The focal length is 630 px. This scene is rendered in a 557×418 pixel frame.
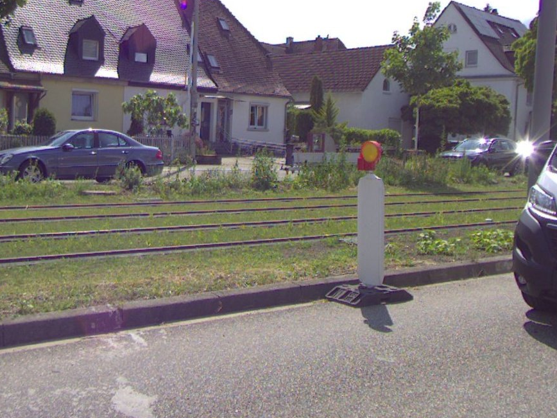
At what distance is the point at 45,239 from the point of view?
8228 millimetres

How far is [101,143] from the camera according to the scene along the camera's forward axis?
614 inches

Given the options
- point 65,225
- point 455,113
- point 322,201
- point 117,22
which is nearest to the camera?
point 65,225

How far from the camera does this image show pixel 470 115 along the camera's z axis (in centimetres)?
4302

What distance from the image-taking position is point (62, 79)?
28.4m

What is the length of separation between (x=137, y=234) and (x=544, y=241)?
5.23 m

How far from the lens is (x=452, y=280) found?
24.6 ft

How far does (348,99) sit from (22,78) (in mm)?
24234

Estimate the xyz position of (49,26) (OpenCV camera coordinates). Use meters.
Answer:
(-11.33, -8.71, 29.45)

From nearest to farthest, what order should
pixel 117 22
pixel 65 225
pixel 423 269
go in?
pixel 423 269 → pixel 65 225 → pixel 117 22

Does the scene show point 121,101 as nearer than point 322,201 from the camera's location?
No

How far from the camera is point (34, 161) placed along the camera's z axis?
14340mm

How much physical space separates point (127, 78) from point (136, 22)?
131 inches

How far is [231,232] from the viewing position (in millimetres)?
9719

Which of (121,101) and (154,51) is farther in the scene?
(154,51)

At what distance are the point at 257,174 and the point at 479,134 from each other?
137 feet

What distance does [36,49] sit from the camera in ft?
91.4

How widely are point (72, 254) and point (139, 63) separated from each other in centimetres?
2620

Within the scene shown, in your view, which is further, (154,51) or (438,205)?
(154,51)

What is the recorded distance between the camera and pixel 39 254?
23.9ft

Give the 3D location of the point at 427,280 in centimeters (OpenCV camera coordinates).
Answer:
(160, 74, 756)

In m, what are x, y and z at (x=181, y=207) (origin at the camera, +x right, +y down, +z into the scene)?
(-1.92, -0.03, 12.35)

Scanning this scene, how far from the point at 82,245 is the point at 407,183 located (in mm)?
14860
